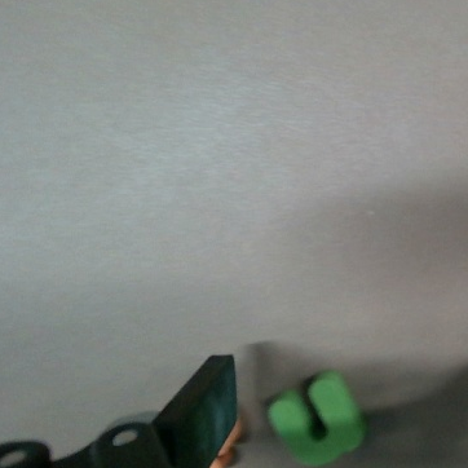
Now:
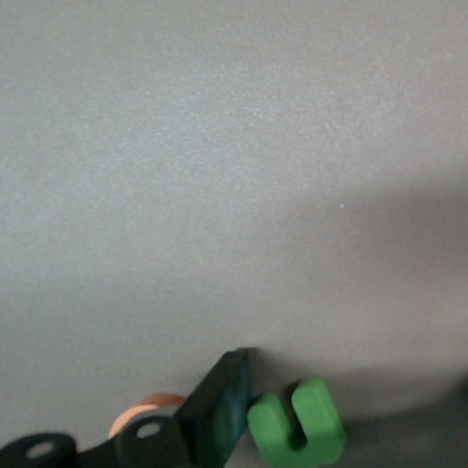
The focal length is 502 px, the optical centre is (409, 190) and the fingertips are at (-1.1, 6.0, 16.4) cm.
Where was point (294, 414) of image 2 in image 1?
[313, 405]
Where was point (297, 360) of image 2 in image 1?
[312, 354]
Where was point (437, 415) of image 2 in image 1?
[451, 403]
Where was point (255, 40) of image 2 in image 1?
[268, 40]
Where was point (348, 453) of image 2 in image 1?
[368, 440]
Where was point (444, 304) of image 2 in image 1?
[456, 300]
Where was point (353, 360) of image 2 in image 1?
[366, 353]
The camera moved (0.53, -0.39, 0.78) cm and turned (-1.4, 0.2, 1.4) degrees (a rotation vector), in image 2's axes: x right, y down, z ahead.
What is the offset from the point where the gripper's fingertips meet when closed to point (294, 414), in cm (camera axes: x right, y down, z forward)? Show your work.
Same point in image 1: (313, 405)
Lens distortion: small
Corrected for the turn = (313, 405) rotated by (1.4, -0.2, -1.4) degrees = (317, 393)
Disparity in x = 317 - 294 = 23 px
Pixels from centre = 317 - 409 = -92 px
Depth = (focal length · move right - pixels from centre · move ahead) / disparity = (502 · 0.53 - (-92) · 0.78) / 23 = (266.06 - (-71.76)) / 23 = 337.82 / 23 = 14.7 cm
Right of the camera = (x - centre x) · depth / focal length = (294 - 409) · 14.7 / 502 = -3.4 cm
Down from the camera = (y - centre y) · depth / focal length = (414 - 190) · 14.7 / 502 = 6.6 cm
Offset = (right, down, depth) - fingertips = (-3.4, 6.6, 14.7) - (-1.1, 6.0, 16.4) = (-2.3, 0.6, -1.7) cm
Between the fingers? maybe
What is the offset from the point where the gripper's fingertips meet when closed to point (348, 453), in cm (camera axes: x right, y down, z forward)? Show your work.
Same point in image 1: (368, 440)
Lens distortion: small
Corrected for the turn = (368, 440) rotated by (1.4, -0.2, -1.4) degrees = (373, 426)
Disparity in y = 426 - 453 = -27 px
Pixels from centre = 426 - 190 = 236 px
Depth = (focal length · move down - pixels from centre · move ahead) / disparity = (502 · (-0.39) - 236 · 0.78) / (-27) = (-195.78 - 184.08) / (-27) = -379.86 / (-27) = 14.1 cm
Right of the camera = (x - centre x) · depth / focal length = (348 - 409) · 14.1 / 502 = -1.7 cm
Down from the camera = (y - centre y) · depth / focal length = (453 - 190) · 14.1 / 502 = 7.4 cm
Offset = (right, down, depth) - fingertips = (-1.7, 7.4, 14.1) - (-1.1, 6.0, 16.4) = (-0.6, 1.4, -2.3) cm
Between the fingers? maybe
